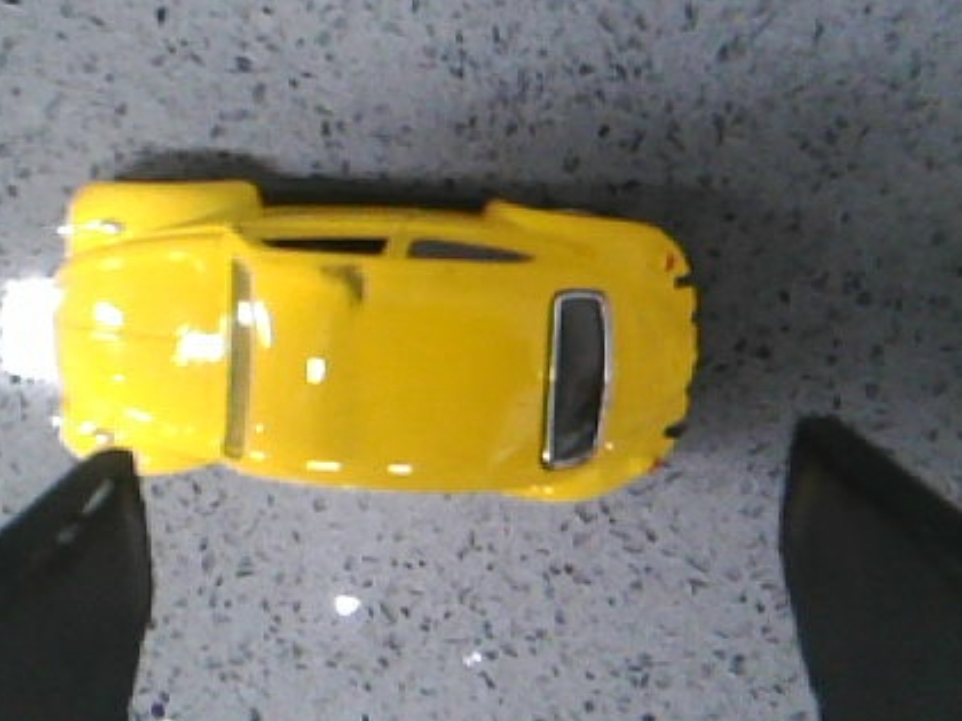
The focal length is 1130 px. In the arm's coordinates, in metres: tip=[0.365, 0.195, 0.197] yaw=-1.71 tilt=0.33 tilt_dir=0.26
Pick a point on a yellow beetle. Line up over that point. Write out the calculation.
Yellow beetle: pixel (505, 346)
Spot straight below the gripper: (524, 412)
Offset right in the image ≈ -0.003 m
Offset up in the image ≈ 0.010 m
Image right, in the arm's axes = (cos(yaw), sin(yaw)) = (cos(-1.71), sin(-1.71)) = (-0.139, -0.990)
Image up, in the arm's axes = (-sin(yaw), cos(yaw)) = (0.990, -0.139)
Move = offset right · image right + offset up · image up = -0.003 · (-0.139, -0.990) + 0.010 · (0.990, -0.139) = (0.010, 0.002) m
Target = tip + move = (0.365, 0.195) + (0.010, 0.002) = (0.375, 0.197) m
Distance to move = √(0.010² + 0.002²) = 0.010 m
Lined up already (within 0.02 m)? 0.010 < 0.02, so yes
